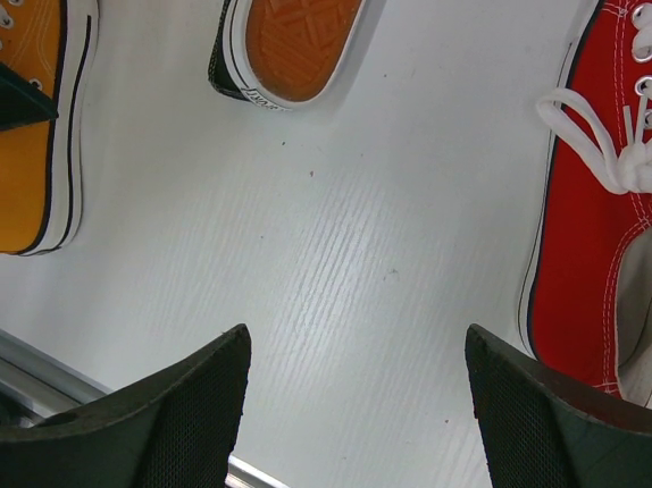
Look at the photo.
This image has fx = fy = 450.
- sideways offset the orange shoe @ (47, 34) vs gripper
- Left: 209 millimeters.
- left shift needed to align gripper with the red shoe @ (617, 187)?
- No.
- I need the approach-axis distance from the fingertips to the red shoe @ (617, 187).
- 83 millimeters.
